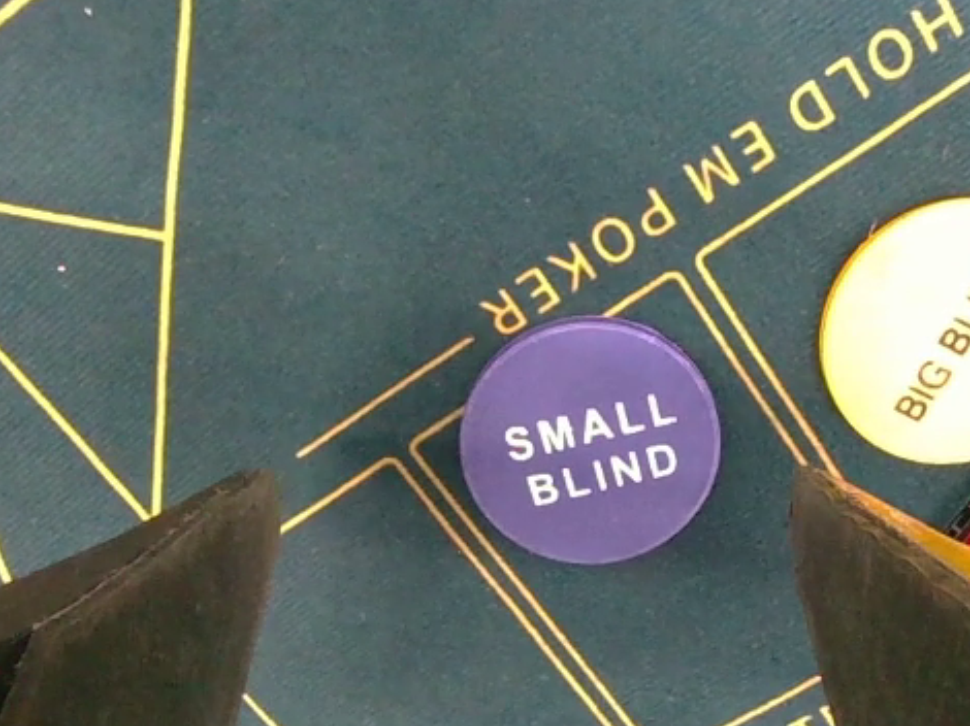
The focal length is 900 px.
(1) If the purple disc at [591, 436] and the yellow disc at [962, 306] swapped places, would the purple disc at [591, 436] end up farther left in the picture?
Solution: no
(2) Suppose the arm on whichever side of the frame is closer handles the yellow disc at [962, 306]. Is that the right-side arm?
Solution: yes
